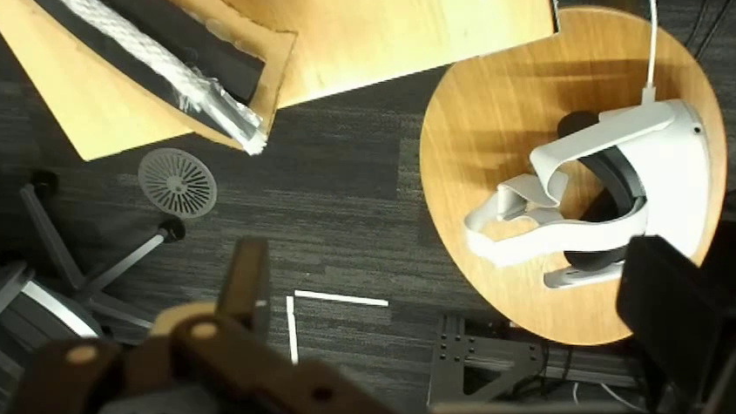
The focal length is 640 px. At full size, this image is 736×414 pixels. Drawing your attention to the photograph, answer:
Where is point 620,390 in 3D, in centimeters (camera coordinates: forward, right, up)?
(170.1, 67.0, -48.9)

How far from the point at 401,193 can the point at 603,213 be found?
41.52 inches

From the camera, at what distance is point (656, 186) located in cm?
58.3

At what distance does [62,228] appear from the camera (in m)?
1.92

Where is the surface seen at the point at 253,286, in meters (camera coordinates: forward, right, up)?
(0.131, -0.024, -0.017)

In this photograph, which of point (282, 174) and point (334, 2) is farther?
point (282, 174)

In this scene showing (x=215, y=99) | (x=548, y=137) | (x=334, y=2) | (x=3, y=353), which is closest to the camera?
(x=215, y=99)

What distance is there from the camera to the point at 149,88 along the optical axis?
0.49m

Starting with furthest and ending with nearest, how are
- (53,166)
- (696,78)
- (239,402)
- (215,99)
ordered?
(53,166), (696,78), (215,99), (239,402)

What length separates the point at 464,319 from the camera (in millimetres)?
1886

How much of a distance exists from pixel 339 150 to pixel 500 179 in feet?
3.11

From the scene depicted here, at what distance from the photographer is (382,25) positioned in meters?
0.51

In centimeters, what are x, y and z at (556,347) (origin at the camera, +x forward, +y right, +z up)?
(178.5, 52.4, -39.3)

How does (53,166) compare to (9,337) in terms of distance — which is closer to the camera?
(9,337)

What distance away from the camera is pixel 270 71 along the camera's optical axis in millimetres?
484

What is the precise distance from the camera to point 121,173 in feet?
5.77

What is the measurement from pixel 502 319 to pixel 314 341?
0.60 meters

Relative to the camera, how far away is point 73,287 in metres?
1.90

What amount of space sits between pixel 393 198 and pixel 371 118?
9.22 inches

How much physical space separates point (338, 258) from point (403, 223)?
23.2 centimetres

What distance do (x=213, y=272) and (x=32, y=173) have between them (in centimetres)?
59.2

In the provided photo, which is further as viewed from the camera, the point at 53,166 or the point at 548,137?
the point at 53,166

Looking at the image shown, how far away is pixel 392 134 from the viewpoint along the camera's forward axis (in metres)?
1.58
